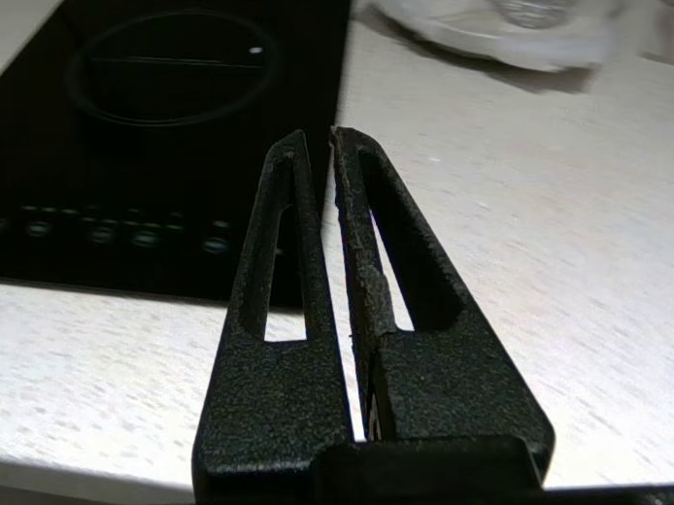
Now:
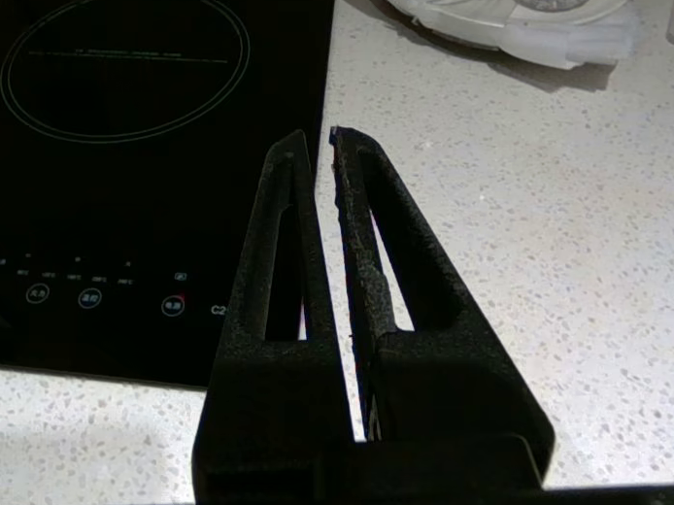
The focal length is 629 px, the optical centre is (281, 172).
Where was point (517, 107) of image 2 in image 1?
[507, 104]
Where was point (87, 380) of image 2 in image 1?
[143, 300]
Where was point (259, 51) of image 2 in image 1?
[287, 60]
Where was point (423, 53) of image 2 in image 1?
[427, 63]
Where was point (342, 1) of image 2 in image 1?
[358, 23]
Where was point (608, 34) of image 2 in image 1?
[584, 42]
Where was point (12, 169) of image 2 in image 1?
[78, 145]
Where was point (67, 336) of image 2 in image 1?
[126, 266]
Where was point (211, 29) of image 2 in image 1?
[245, 43]
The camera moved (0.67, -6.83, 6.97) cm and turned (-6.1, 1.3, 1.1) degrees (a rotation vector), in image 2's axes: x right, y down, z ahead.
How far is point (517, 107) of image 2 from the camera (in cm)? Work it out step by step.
In image 1: (507, 104)
Lens distortion: small
Corrected for the turn = (507, 104) rotated by (6.1, -1.3, -1.1) degrees = (493, 32)
Shift in y = 32 - 107 = -75 px
Pixels from centre = 32 - 172 = -140 px
Depth = (focal length * move down - pixels from centre * move ahead) / shift = (629 * (-6.83) - (-140) * 6.97) / (-75) = (-4296.07 - (-975.8)) / (-75) = -3320.27 / (-75) = 44.3 cm
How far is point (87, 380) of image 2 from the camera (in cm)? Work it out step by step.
In image 1: (143, 300)
Lens distortion: small
Corrected for the turn = (143, 300) rotated by (6.1, -1.3, -1.1) degrees = (132, 235)
Shift in y = 235 - 380 = -145 px
Pixels from centre = 235 - 172 = 63 px
Depth = (focal length * move down - pixels from centre * move ahead) / shift = (629 * (-6.83) - 63 * 6.97) / (-145) = (-4296.07 - 439.11) / (-145) = -4735.18 / (-145) = 32.7 cm
